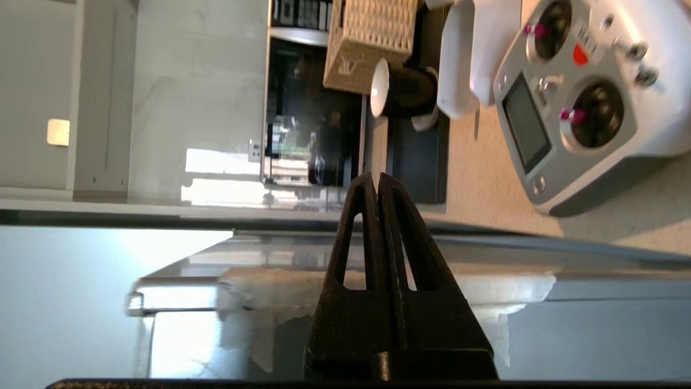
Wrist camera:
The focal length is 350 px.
- the surface at <639, 185> distance from lens: 10.4 inches
- the surface at <652, 169> camera distance: 9.9 inches
- the surface at <637, 186> / the surface at <652, 169> distance: 0.7 inches
- distance camera to the surface at <637, 186>: 10.5 inches
- the surface at <639, 185>–the surface at <611, 205> distance: 1.1 inches
- the surface at <611, 205> distance from lens: 11.3 inches
